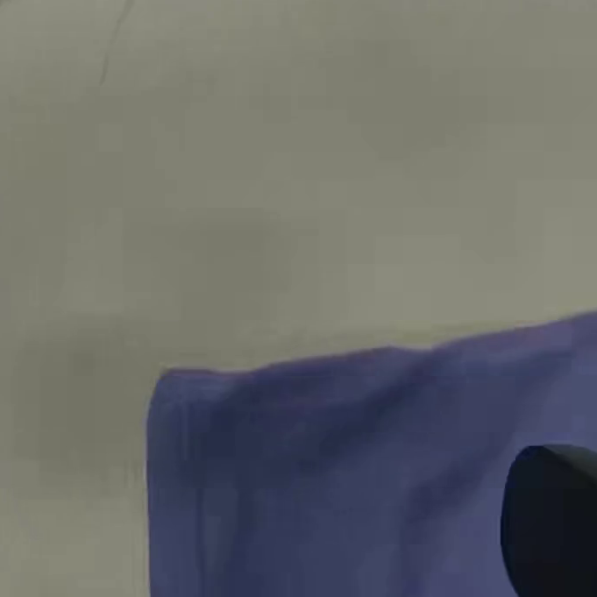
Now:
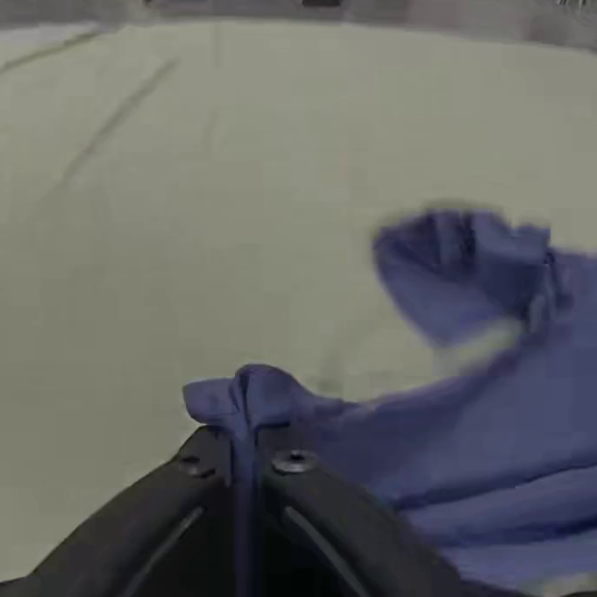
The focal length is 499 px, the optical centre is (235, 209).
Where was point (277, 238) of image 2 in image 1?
[219, 166]
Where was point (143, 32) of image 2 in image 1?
out of view
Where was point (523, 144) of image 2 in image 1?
out of view
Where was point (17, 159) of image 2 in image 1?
out of view
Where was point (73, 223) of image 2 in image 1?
out of view
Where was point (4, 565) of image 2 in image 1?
out of view
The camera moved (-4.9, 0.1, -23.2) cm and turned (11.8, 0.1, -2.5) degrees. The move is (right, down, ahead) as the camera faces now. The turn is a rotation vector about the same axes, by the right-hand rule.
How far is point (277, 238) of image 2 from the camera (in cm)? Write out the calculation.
Match in image 1: (219, 166)
Lens distortion: small
With the camera's turn undone = (219, 166) rotated by (-11.8, -0.1, 2.5) degrees = (218, 268)
Shift in x = 218 - 277 = -59 px
Pixels from centre = 218 - 235 = -17 px
Depth = (focal length * move right - pixels from centre * move ahead) / shift = (499 * (-4.9) - (-17) * (-23.2)) / (-59) = (-2445.1 - 394.4) / (-59) = -2839.5 / (-59) = 48.1 cm
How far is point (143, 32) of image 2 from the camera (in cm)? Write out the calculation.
Match in image 1: out of view, so can't triangulate
Depth by eye: about 105.0 cm
